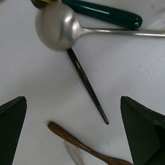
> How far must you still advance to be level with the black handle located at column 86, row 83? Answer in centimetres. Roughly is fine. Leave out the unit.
5
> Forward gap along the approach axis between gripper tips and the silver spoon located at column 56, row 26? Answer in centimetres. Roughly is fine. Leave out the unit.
7
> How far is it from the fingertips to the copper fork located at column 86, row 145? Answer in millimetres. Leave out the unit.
119
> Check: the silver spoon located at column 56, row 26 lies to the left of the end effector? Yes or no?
Yes
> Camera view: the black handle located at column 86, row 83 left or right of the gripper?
right
